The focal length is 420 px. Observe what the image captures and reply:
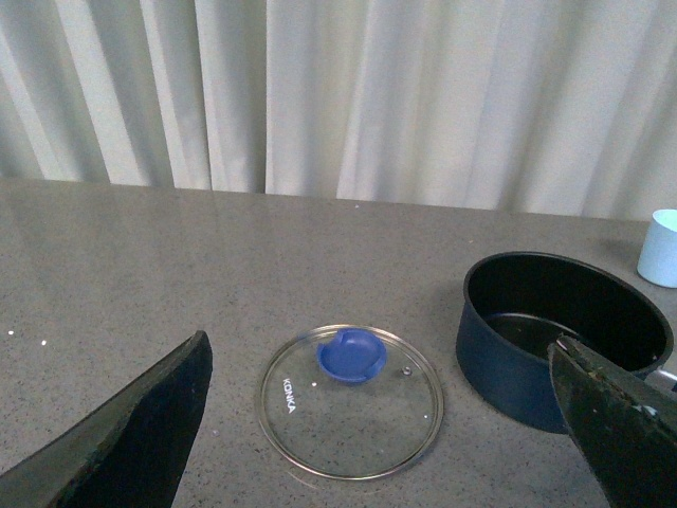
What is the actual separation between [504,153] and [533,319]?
1.034 ft

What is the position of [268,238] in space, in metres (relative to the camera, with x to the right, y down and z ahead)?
(-0.104, -0.032, 0.637)

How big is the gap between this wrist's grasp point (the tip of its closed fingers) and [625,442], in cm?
5.2

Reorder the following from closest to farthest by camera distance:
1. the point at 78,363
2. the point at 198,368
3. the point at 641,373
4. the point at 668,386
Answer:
the point at 198,368 < the point at 641,373 < the point at 668,386 < the point at 78,363

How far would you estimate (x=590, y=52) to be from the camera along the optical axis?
1.890 feet

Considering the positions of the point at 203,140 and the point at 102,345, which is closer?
the point at 102,345

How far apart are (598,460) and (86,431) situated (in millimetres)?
95

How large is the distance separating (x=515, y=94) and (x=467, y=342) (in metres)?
0.422

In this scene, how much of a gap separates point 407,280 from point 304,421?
24.7cm

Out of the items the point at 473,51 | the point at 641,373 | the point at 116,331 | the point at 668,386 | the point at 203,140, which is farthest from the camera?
the point at 203,140

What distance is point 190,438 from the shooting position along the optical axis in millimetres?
91

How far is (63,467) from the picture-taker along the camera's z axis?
60 millimetres

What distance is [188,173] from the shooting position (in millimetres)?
740

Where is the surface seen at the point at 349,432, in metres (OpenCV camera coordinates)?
(0.010, 0.144, 0.353)

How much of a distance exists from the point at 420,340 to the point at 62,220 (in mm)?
600

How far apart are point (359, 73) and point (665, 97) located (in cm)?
45.2

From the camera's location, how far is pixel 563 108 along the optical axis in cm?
62.6

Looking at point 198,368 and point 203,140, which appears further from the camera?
point 203,140

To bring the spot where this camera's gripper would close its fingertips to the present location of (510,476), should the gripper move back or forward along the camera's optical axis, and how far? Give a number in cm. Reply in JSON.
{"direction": "forward", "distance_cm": 22.2}

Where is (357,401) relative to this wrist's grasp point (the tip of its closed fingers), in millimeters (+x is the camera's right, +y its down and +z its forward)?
(9, 106, 279)

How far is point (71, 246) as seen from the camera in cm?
61.2

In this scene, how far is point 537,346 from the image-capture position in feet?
1.446

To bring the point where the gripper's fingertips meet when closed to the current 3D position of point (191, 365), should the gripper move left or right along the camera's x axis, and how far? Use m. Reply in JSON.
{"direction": "left", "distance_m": 0.039}

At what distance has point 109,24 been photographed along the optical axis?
2.089ft

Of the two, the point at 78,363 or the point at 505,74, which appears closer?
the point at 78,363

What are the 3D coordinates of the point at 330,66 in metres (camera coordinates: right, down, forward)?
(-0.010, -0.296, 0.641)

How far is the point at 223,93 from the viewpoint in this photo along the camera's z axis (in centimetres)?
65.1
